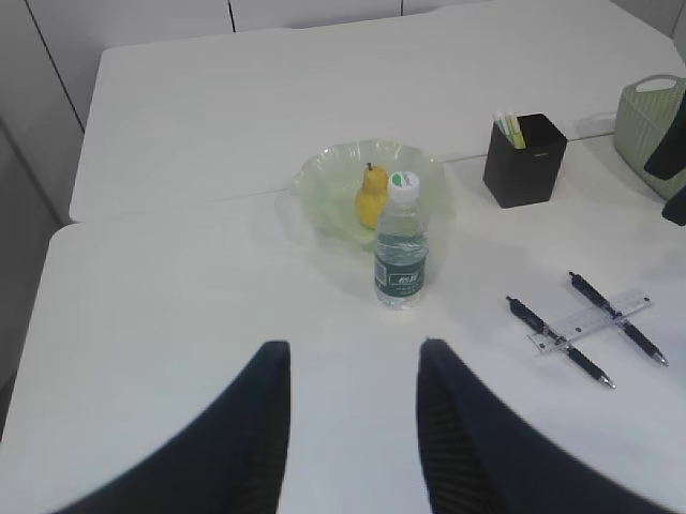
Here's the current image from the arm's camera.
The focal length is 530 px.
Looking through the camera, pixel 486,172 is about 78.8 cm away.
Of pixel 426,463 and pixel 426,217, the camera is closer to pixel 426,463.
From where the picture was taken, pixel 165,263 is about 70.0 cm away.
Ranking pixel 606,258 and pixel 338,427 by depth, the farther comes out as pixel 606,258.
